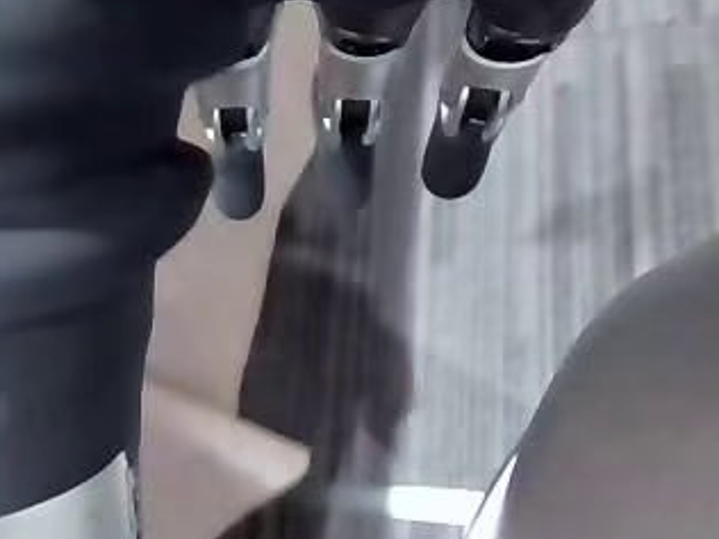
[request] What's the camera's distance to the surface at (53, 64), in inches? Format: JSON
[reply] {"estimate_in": 1.7}
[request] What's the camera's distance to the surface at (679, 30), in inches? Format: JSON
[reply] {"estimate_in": 30.1}
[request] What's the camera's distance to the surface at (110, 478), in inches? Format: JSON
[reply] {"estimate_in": 2.6}
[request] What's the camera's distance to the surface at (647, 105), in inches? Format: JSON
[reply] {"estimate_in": 29.1}
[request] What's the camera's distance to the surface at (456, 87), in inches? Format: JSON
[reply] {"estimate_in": 5.8}
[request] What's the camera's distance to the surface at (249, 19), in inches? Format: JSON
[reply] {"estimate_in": 2.5}
